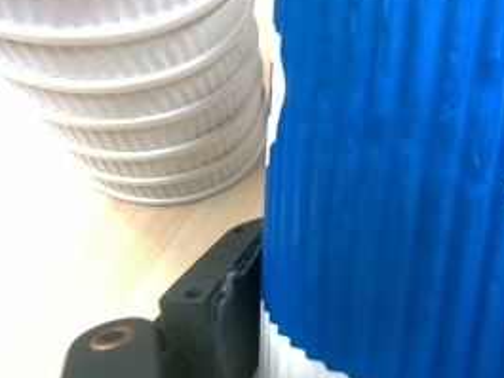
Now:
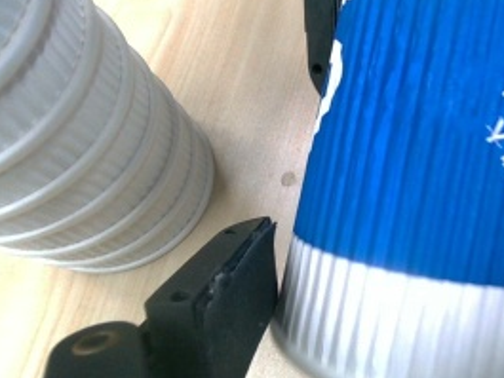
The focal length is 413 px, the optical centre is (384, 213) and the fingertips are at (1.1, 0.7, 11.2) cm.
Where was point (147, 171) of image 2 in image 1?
[227, 105]
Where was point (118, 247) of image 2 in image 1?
[161, 174]
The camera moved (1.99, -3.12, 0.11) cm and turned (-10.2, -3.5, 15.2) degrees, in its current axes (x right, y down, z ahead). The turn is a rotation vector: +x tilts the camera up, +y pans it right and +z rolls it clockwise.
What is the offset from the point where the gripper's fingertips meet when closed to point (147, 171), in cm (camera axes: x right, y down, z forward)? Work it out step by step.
Same point in image 1: (227, 105)
Lens distortion: small
Without the rotation = (227, 105) rotated by (10.2, 3.5, -15.2) degrees = (214, 71)
Parallax in y = 71 - 171 = -100 px
Pixels from centre = 71 - 213 = -142 px
Depth = (focal length * move down - pixels from centre * move ahead) / parallax = (413 * (-3.12) - (-142) * 0.11) / (-100) = (-1288.56 - (-15.62)) / (-100) = -1272.94 / (-100) = 12.7 cm
Right of the camera = (x - centre x) * depth / focal length = (147 - 384) * 12.7 / 413 = -7.3 cm
Down from the camera = (y - centre y) * depth / focal length = (171 - 213) * 12.7 / 413 = -1.3 cm
From the fingertips = (right, down, depth) - fingertips = (-7.3, -1.3, 12.7) - (1.1, 0.7, 11.2) = (-8.4, -2.0, 1.5) cm
If I closed now, would that point be between the fingertips? no
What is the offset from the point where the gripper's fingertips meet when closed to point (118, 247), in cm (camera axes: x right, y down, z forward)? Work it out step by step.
Same point in image 1: (161, 174)
Lens distortion: small
Without the rotation = (161, 174) rotated by (10.2, 3.5, -15.2) degrees = (176, 158)
Parallax in y = 158 - 247 = -89 px
Pixels from centre = 158 - 213 = -55 px
Depth = (focal length * move down - pixels from centre * move ahead) / parallax = (413 * (-3.12) - (-55) * 0.11) / (-89) = (-1288.56 - (-6.05)) / (-89) = -1282.51 / (-89) = 14.4 cm
Right of the camera = (x - centre x) * depth / focal length = (118 - 384) * 14.4 / 413 = -9.3 cm
Down from the camera = (y - centre y) * depth / focal length = (247 - 213) * 14.4 / 413 = 1.2 cm
From the fingertips = (right, down, depth) - fingertips = (-9.3, 1.2, 14.4) - (1.1, 0.7, 11.2) = (-10.4, 0.5, 3.2) cm
If I closed now, would that point be between the fingertips? no
